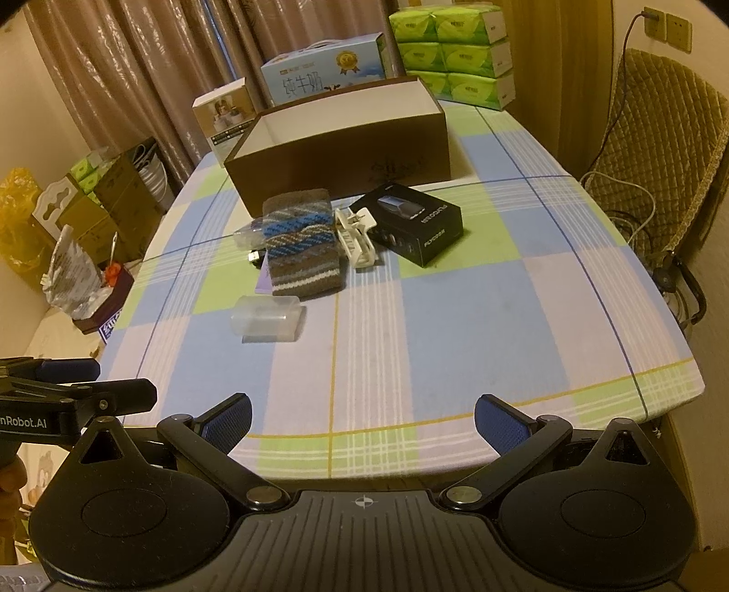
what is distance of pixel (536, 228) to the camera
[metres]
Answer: 0.40
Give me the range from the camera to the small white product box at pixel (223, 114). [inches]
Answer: 25
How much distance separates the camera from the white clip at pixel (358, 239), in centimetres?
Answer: 41
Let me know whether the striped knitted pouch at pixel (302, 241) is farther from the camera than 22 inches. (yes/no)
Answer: No
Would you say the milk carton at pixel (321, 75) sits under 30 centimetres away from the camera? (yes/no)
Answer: No
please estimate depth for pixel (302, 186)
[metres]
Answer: 0.51
